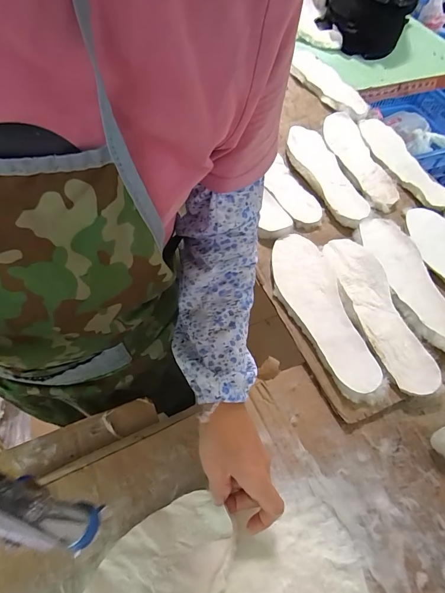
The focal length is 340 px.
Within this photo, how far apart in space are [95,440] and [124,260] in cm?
27.7

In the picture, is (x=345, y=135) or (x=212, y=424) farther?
(x=345, y=135)

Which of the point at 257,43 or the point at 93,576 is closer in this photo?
the point at 257,43

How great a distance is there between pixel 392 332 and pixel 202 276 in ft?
1.04

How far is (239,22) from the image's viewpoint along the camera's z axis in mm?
182

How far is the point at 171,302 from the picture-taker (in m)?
0.45

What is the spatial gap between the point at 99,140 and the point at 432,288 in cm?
54.8

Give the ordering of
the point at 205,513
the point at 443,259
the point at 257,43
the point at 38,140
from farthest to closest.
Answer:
the point at 443,259
the point at 205,513
the point at 257,43
the point at 38,140

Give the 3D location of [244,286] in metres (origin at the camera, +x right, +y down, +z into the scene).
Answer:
(0.022, -0.011, 0.357)

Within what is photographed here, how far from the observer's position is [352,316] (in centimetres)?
50.4

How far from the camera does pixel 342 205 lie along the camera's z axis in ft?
2.07

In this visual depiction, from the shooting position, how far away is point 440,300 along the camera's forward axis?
1.764 feet

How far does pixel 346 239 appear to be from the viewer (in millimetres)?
598

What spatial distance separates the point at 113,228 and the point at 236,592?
34.5cm

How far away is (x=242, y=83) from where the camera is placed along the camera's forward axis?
204mm

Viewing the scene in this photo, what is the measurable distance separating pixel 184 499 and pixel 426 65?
131.0 cm

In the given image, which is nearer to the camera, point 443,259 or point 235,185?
point 235,185

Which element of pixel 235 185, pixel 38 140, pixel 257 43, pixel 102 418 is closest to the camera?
pixel 38 140

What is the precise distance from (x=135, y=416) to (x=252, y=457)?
17.9cm

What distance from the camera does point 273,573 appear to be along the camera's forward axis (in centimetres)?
32.7

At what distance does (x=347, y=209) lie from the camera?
0.62m

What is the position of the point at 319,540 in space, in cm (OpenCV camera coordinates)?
(9.8, 24.8, 35.0)

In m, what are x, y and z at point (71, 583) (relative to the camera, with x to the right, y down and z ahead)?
(-0.137, 0.261, 0.313)
